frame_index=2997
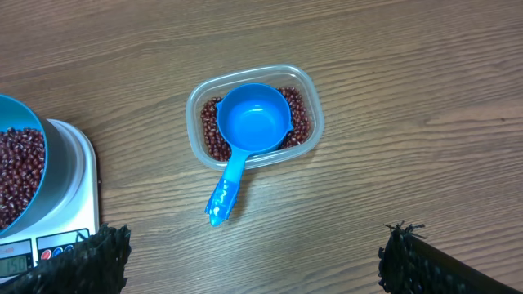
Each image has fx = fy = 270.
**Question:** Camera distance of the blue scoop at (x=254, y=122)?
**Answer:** Depth: 36.4 centimeters.

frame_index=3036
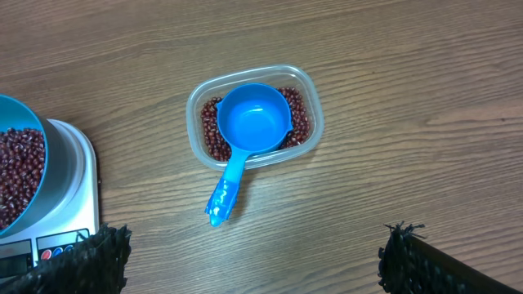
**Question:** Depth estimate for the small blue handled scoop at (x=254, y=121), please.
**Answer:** Looks like 36.4 centimeters.

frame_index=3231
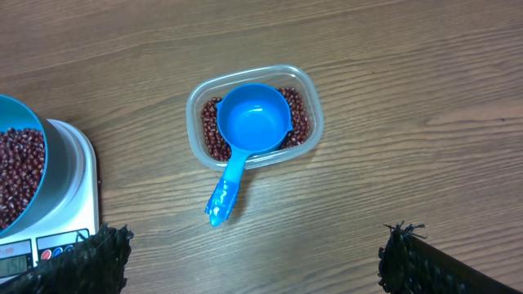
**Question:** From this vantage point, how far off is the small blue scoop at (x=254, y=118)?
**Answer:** Its depth is about 36.3 centimeters.

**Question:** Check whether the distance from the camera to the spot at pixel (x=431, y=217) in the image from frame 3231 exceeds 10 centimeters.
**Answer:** Yep

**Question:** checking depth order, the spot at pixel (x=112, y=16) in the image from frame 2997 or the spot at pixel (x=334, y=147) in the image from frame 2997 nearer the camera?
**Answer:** The spot at pixel (x=334, y=147) in the image from frame 2997 is nearer.

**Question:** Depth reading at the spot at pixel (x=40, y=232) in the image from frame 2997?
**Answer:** 33.6 centimeters.

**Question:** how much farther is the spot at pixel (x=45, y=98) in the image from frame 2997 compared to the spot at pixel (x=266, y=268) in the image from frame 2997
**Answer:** The spot at pixel (x=45, y=98) in the image from frame 2997 is farther by 6.2 centimeters.

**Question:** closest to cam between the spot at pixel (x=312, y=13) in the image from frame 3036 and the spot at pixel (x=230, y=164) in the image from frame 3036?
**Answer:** The spot at pixel (x=230, y=164) in the image from frame 3036 is in front.

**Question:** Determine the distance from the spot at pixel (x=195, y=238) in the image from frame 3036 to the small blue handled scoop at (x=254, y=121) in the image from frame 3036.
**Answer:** Best guess: 17.6 centimeters.

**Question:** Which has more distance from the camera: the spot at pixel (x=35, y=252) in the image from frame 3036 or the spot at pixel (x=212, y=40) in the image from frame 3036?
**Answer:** The spot at pixel (x=212, y=40) in the image from frame 3036 lies farther out.

